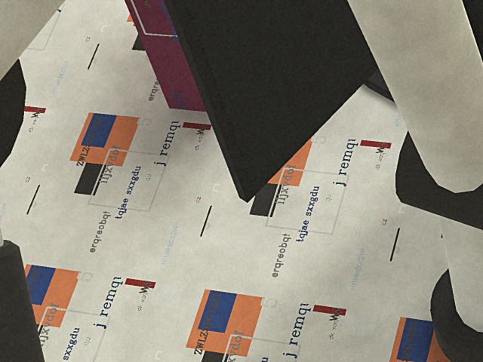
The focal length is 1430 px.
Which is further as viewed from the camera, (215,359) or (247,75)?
(215,359)

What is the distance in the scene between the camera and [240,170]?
3.202 feet

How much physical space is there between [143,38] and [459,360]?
1.186ft

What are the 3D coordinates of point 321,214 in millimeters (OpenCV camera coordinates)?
(63, 26, 1120)

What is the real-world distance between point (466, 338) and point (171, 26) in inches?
13.27

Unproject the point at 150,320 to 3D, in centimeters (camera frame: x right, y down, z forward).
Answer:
(-7.0, 10.7, 109.8)

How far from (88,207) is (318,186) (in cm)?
19.1

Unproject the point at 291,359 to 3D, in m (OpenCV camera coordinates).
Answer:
(0.037, 0.132, 1.052)

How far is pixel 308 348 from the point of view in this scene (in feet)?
3.458

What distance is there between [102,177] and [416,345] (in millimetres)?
312

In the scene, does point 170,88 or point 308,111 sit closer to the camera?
point 308,111

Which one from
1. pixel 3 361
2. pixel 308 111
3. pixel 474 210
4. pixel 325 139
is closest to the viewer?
pixel 3 361

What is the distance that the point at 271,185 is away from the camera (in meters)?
1.147

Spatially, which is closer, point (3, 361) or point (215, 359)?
point (3, 361)

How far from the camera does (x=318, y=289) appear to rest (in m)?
1.081

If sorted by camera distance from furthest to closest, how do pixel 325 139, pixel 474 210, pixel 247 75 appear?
pixel 325 139 > pixel 247 75 > pixel 474 210

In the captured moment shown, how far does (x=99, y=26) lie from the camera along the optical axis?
129.0 cm

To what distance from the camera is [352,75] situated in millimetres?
1024

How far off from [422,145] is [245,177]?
0.207 meters

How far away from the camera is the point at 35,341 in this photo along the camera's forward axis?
23.85 inches

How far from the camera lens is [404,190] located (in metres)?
0.871

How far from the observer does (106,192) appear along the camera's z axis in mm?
1179

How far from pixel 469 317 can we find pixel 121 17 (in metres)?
0.472
